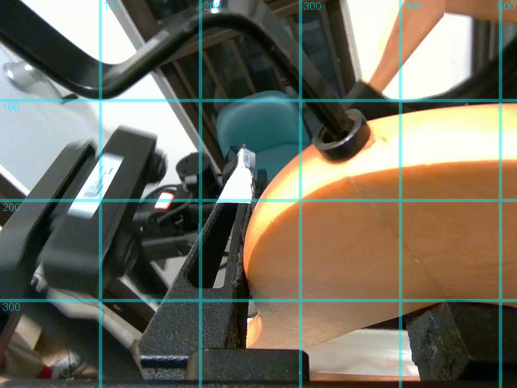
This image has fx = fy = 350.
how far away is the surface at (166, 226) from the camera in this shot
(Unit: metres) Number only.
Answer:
0.6
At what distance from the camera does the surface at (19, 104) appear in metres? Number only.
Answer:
1.2
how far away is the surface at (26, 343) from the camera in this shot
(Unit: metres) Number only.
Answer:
1.6
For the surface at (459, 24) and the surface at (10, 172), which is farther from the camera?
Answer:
surface at (459, 24)
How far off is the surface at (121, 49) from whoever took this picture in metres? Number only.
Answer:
1.4
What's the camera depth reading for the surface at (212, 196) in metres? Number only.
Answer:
0.5
